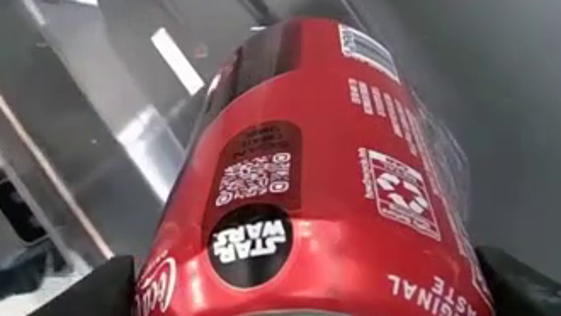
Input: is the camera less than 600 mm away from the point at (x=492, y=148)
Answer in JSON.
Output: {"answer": true}
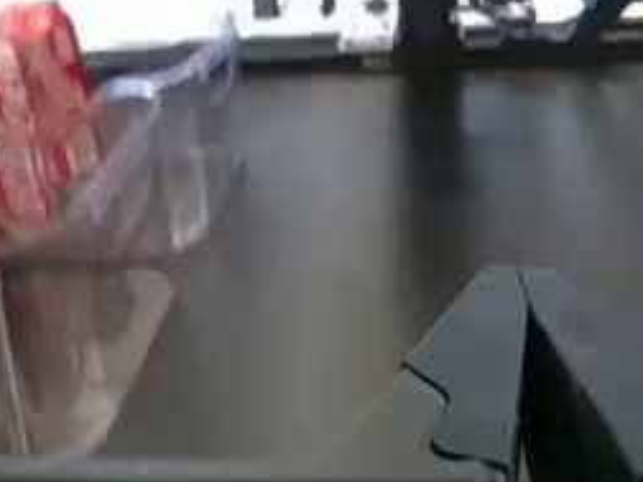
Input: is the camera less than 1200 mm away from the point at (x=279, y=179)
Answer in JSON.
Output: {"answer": true}
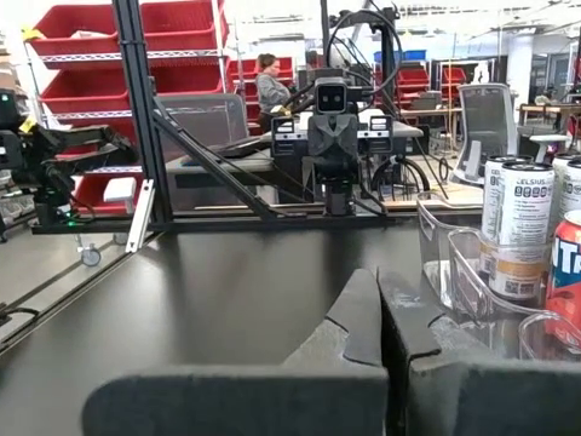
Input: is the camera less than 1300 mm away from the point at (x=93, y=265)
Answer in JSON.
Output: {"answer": true}
